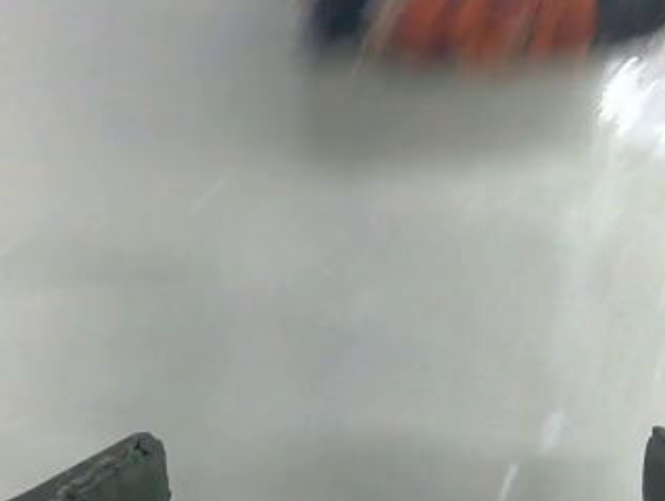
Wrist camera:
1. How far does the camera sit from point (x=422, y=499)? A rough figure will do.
around 7 inches
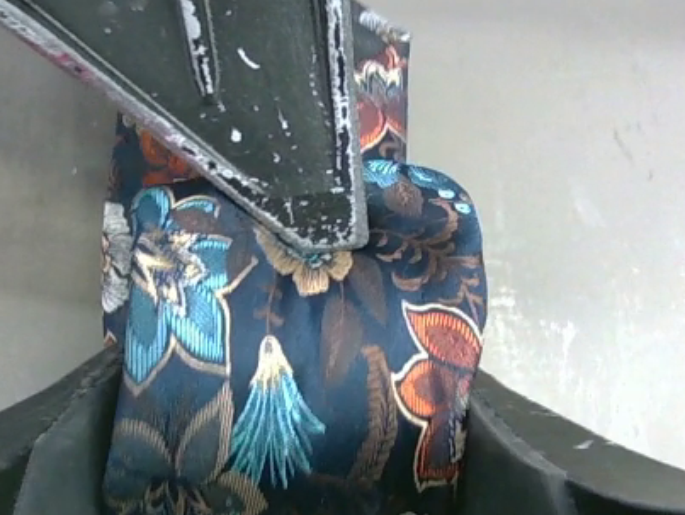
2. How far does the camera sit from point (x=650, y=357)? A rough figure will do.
around 7 inches
